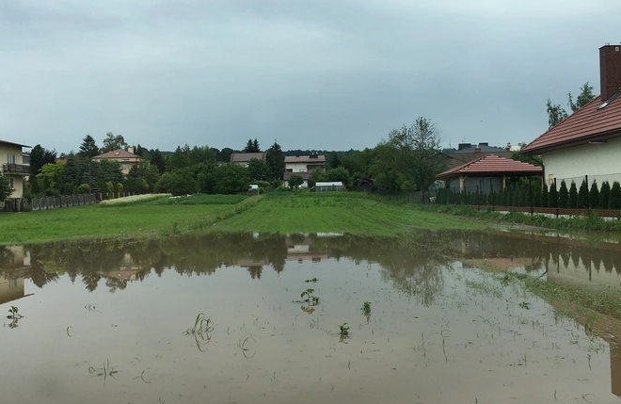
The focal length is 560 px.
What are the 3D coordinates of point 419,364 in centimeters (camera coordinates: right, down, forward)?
(103, 155, 535)

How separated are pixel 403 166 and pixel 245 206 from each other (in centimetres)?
1567

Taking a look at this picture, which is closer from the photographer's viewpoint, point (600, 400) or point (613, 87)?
point (600, 400)

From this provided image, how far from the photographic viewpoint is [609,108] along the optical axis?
80.1 feet

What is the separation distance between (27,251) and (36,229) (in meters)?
9.03

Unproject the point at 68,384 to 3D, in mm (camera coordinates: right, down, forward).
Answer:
(-2189, 1649, 4985)

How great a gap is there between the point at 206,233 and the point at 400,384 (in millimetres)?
18822

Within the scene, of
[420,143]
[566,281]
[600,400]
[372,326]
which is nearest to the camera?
[600,400]

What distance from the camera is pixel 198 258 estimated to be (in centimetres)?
1449

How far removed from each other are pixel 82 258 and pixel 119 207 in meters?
41.5

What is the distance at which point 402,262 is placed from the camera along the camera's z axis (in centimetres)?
1297

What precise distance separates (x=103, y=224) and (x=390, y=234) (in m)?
15.5

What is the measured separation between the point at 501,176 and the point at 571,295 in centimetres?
3515

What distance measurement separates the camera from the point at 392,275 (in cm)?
1101

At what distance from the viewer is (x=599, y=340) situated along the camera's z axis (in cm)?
607

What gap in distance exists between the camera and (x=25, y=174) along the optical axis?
55.2m

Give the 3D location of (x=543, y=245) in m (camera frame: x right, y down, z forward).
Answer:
(6.70, 1.24, 16.27)

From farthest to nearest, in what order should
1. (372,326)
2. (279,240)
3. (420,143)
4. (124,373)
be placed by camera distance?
(420,143) → (279,240) → (372,326) → (124,373)

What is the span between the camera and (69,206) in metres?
58.6

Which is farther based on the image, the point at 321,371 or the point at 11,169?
the point at 11,169

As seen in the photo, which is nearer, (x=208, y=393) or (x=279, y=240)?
(x=208, y=393)

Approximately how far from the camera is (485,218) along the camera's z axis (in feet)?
98.1

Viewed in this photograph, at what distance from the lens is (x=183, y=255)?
49.9ft
